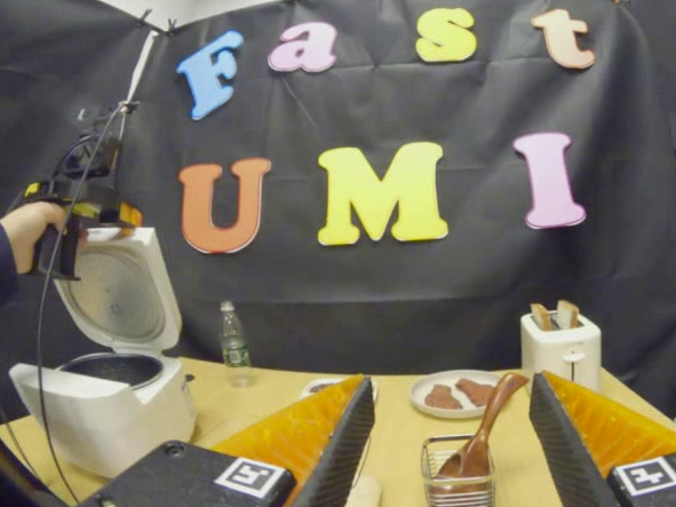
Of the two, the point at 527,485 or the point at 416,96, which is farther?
the point at 416,96

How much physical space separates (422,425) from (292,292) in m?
0.579

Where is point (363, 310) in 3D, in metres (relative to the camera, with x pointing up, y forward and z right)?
(-0.180, 1.005, 0.065)

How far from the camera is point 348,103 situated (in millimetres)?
1019

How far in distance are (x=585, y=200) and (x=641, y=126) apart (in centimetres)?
36.0

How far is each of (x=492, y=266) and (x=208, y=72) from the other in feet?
3.802

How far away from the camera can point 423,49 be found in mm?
970

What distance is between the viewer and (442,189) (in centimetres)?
95.4

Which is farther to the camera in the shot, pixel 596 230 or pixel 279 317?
pixel 279 317

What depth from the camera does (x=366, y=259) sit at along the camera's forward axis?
3.310ft

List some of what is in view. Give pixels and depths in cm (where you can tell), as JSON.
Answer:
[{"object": "white toaster", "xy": [561, 351], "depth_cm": 49.8}, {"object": "brown wooden spoon", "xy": [483, 435], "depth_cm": 33.7}, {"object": "white rice cooker", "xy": [109, 406]}]

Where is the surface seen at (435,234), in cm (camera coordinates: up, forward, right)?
(5.9, 95.2, 25.9)

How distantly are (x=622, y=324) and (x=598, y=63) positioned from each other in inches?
37.44

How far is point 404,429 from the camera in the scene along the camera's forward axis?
1.848 ft

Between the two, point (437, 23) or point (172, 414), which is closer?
point (172, 414)

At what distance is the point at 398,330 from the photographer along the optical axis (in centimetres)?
97.9

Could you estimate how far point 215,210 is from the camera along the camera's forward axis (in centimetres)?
105.9

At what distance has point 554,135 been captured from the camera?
33.15 inches
